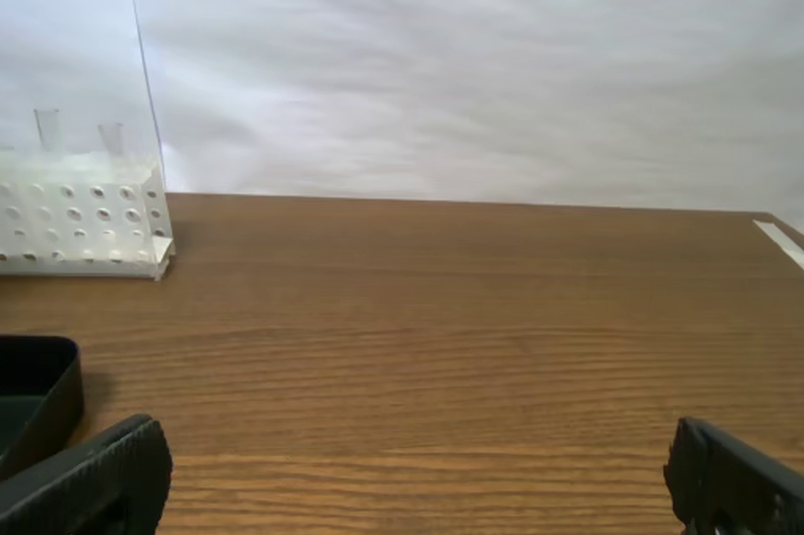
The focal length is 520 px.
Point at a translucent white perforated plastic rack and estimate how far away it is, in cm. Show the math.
Location: (45, 213)
Opposite edges: (42, 274), (43, 156)
Size in pixels = √((43 - 42)² + (274 - 156)²) = 118 px
Actual size ≈ 9.8 cm
Distance = focal length · actual size / size in pixels = 520 · 9.8 / 118 = 43.2 cm
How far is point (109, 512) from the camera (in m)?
0.08
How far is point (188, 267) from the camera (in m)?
0.46
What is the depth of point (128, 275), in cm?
44.2
